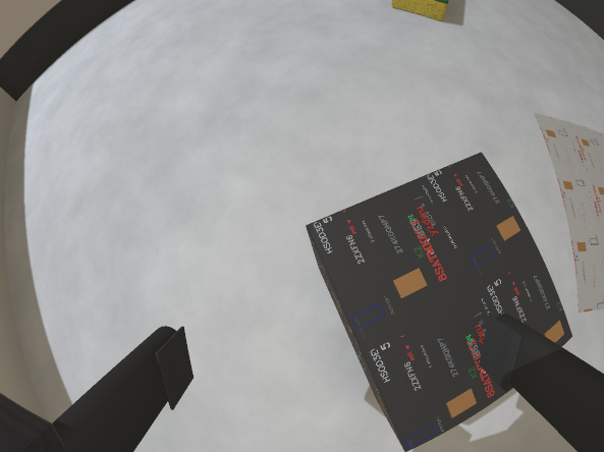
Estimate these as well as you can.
**How much distance separates the camera from the spot at (x=475, y=317)? [metres]**
It's about 0.094 m away.

**depth of the box at (x=434, y=291)
[metres]**
The depth is 0.099 m.

**For my depth test, please say which of the spot at (x=37, y=276) and the sponge at (x=422, y=0) is the farther object.**
I'd go with the sponge at (x=422, y=0).

**Find which of the spot at (x=591, y=340) and the spot at (x=407, y=444) lies farther from the camera.**
The spot at (x=591, y=340) is the farther one.

**Determine whether the spot at (x=47, y=354) is located at a distance greater than 0.4 m from the camera.**
no

**Between the spot at (x=263, y=72) and the spot at (x=514, y=164), which is nearer the lens?**
It looks like the spot at (x=514, y=164) is nearer.

